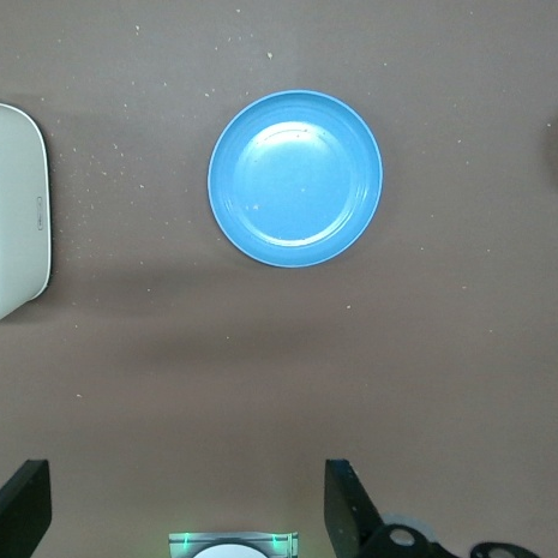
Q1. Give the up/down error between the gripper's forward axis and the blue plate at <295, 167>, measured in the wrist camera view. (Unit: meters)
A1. 0.175 m up

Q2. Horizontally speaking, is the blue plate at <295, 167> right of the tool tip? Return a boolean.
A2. true

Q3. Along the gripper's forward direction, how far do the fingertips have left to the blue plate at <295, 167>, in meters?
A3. roughly 0.396 m

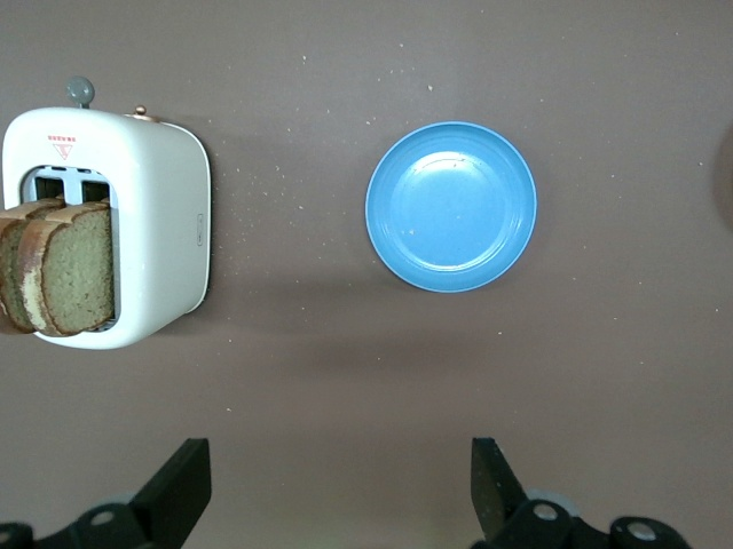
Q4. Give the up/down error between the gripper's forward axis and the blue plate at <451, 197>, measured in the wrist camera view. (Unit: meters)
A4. 0.128 m up

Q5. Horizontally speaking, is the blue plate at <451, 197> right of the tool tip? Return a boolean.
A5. true

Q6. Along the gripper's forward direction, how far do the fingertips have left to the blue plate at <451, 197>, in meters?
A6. roughly 0.380 m

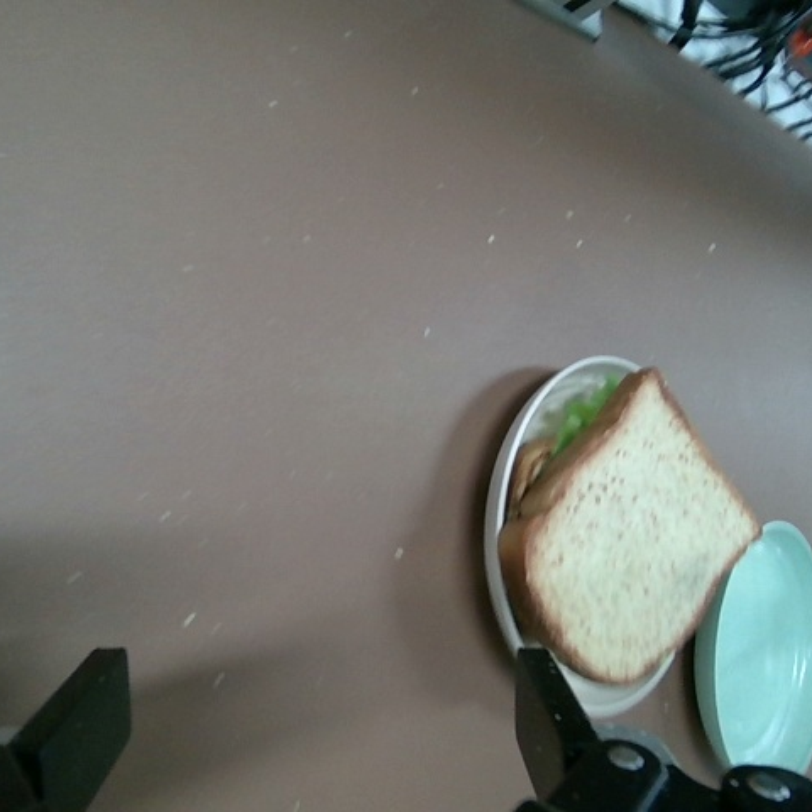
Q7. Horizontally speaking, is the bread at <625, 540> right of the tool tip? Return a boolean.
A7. true

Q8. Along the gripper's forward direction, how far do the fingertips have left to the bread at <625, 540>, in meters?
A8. roughly 0.169 m

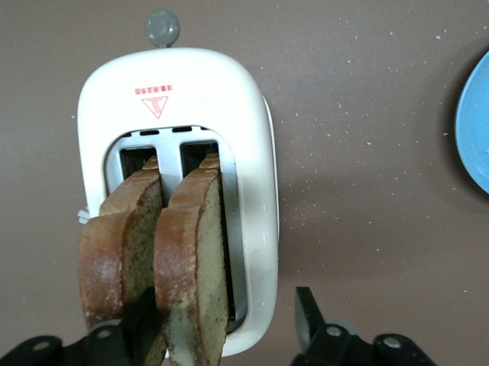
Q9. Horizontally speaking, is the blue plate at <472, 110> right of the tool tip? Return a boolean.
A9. true

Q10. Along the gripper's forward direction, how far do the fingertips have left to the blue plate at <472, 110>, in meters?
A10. roughly 0.157 m

